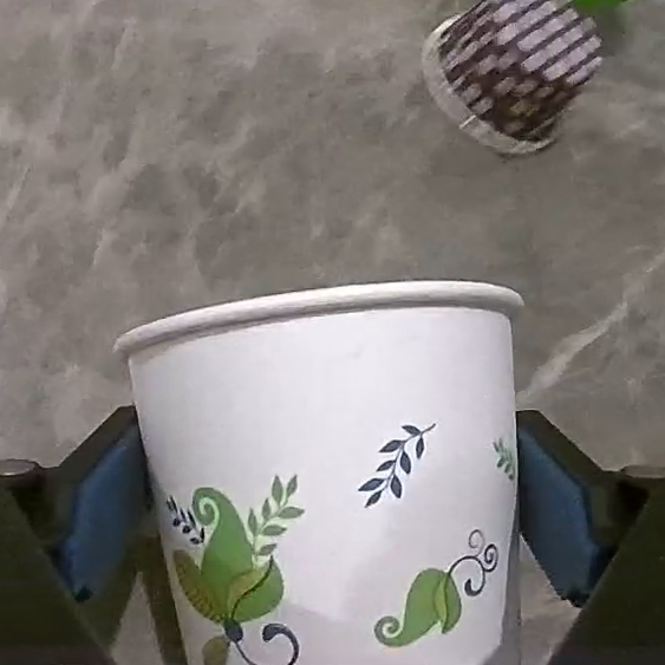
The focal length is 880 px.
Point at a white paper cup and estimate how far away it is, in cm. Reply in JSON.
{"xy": [330, 442], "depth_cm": 11.7}
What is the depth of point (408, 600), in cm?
11.7
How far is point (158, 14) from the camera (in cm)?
23.1
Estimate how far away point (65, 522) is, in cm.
10.6
